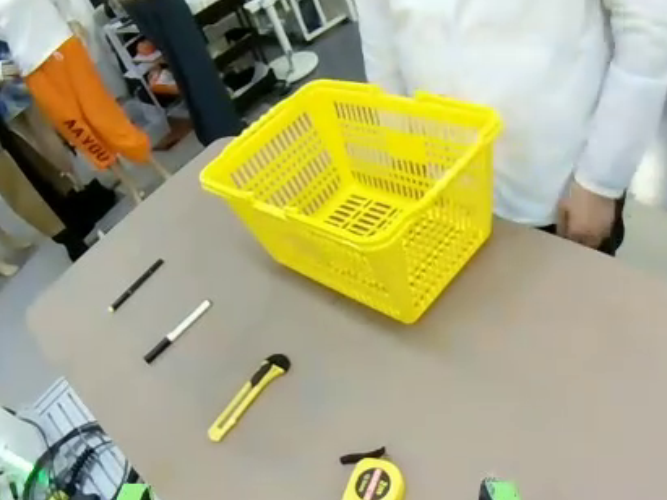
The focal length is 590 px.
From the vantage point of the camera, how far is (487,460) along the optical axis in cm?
58.2

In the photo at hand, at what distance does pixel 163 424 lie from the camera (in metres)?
0.823

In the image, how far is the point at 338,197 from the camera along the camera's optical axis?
3.132ft

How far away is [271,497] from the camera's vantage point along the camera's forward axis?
66.1 centimetres

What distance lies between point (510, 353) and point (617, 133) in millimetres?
296

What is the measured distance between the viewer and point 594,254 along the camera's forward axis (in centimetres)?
70.2

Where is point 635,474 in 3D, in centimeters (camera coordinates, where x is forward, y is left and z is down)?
(49.8, -29.9, 21.0)

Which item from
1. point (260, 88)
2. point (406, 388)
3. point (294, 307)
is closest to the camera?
point (406, 388)

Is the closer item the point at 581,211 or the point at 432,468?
the point at 432,468

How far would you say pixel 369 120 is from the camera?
84.1 cm

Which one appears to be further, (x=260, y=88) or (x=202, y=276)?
(x=260, y=88)

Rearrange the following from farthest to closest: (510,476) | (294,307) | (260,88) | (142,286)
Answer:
(260,88) → (142,286) → (294,307) → (510,476)

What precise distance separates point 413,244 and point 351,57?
9.614ft

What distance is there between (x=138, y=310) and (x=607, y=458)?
2.742 feet

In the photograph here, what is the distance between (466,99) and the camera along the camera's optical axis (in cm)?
75.7

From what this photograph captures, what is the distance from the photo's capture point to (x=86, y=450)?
0.961 m

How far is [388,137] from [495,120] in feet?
0.668

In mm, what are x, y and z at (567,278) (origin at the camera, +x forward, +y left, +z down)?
(696, -290, 30)

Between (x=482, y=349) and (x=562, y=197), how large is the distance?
25.5cm

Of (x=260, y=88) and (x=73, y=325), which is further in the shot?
(x=260, y=88)

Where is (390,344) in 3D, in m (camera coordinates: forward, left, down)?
(0.750, -0.073, 0.121)

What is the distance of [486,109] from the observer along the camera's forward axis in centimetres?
67.7

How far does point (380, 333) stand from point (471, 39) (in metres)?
0.393
